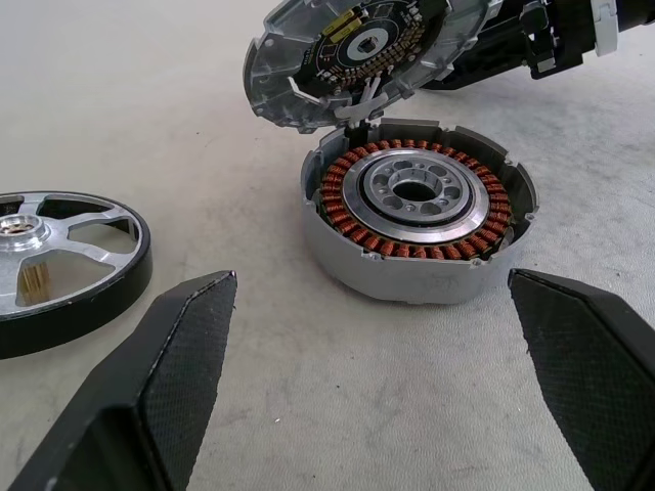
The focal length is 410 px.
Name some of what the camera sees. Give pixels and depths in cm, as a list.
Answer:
- housing (50, 251): 11.1 cm

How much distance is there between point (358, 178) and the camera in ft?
0.451

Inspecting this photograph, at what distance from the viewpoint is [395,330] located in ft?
0.408

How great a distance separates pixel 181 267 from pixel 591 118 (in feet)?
0.727

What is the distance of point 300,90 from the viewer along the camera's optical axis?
0.118 meters

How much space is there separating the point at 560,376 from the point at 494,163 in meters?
0.099

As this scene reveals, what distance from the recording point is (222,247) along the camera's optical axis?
14.6cm

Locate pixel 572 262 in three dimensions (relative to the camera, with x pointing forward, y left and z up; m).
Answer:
(0.148, -0.091, -0.005)

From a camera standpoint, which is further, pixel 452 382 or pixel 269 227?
pixel 269 227

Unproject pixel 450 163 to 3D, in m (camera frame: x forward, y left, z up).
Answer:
(0.148, -0.045, 0.032)

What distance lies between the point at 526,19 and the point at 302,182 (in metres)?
0.152

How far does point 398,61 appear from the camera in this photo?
12.5 centimetres

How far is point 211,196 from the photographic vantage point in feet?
0.539

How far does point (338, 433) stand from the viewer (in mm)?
101

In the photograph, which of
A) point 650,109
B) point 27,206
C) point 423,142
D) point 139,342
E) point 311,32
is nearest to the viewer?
point 139,342

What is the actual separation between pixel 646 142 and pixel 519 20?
0.090 metres

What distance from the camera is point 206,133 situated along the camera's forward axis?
197 mm

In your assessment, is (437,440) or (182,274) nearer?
(437,440)
